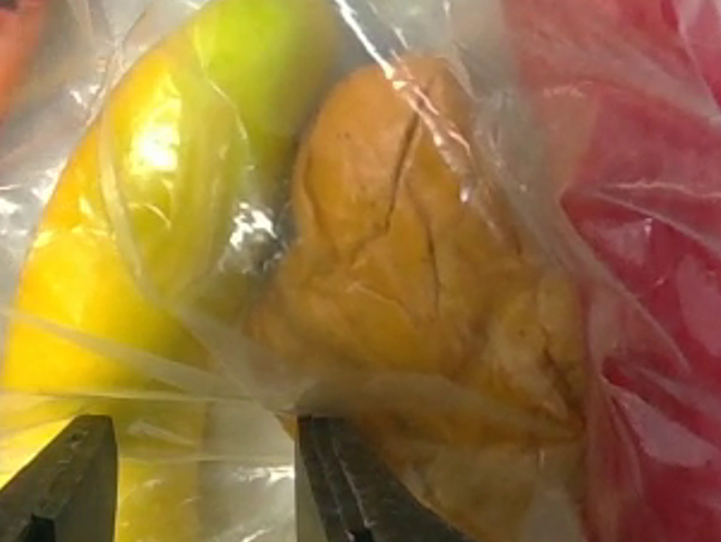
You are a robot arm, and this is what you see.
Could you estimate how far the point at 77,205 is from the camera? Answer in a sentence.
The camera is 13.6 cm from the point at 77,205.
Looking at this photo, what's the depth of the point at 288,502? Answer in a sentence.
It's roughly 14.8 cm from the lens.
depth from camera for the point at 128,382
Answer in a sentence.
I'd estimate 14.2 cm.
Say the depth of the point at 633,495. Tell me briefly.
13.0 cm.
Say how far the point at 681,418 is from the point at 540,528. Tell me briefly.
Estimated: 2.4 cm.
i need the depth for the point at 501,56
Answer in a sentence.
Its depth is about 12.4 cm.
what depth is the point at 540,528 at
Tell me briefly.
Roughly 13.5 cm.
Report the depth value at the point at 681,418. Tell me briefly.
12.5 cm or so.
